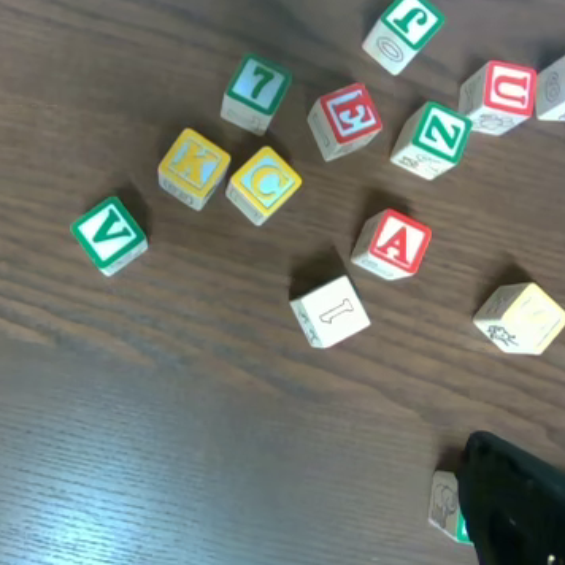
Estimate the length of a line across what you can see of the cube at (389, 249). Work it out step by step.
Real size ≈ 3.8 cm
Endpoints: (376, 276), (406, 216)
Apparent size = √((406 - 376)² + (276 - 216)²) = 67 px
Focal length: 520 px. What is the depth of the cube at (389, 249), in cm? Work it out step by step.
Depth = focal length × real size / apparent size = 520 × 3.8 / 67 = 29.5 cm
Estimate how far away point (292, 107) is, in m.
0.321
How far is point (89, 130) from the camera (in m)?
0.311
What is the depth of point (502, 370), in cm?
31.2
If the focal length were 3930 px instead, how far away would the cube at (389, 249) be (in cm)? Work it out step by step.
Depth = focal length × real size / apparent size = 3930 × 3.8 / 67 = 222.9 cm
